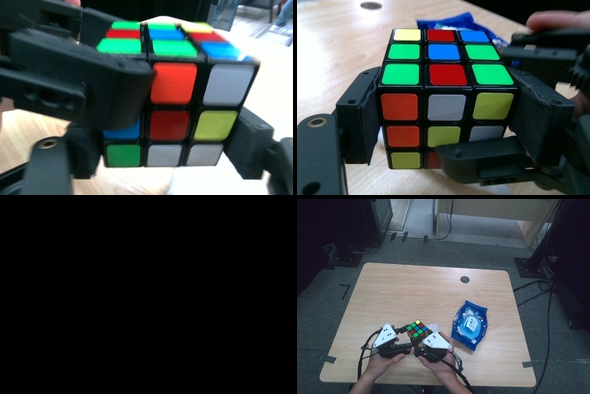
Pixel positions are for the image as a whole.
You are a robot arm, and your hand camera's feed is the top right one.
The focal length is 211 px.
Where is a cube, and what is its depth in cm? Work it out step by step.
Pixel: (447, 103)
Edges: (376, 98), (516, 98)
Span in pixels = 516 − 376 = 140 px
Physical span ≈ 5.3 cm
Distance = focal length × physical span ÷ span in pixels = 211 × 5.3 ÷ 140 = 8.0 cm
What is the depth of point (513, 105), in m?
0.08
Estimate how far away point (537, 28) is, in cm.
14.6
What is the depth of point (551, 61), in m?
0.13
